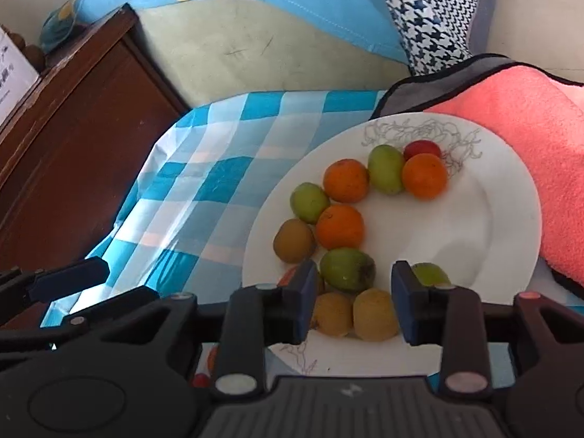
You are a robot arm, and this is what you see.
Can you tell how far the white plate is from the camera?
22.6 centimeters
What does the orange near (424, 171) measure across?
3.0 centimeters
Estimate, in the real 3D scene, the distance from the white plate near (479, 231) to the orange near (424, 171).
5.2 centimeters
